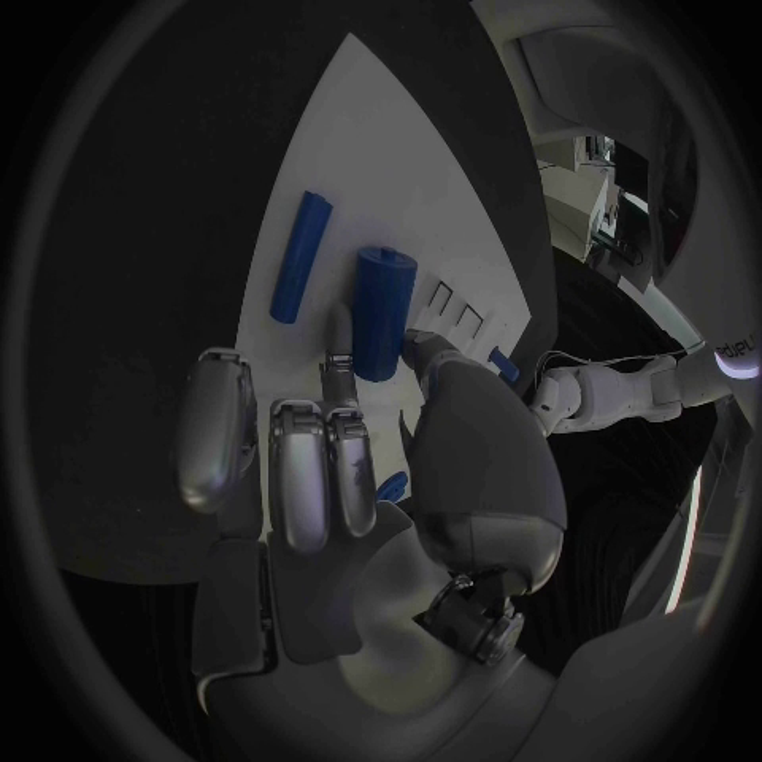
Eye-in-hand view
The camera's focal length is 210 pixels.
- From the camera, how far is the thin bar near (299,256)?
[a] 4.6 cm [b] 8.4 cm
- b
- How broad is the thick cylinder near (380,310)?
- 3.0 cm
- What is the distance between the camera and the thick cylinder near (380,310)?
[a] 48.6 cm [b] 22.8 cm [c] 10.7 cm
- c
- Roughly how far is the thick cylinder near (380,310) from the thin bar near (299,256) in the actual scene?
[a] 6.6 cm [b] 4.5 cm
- b
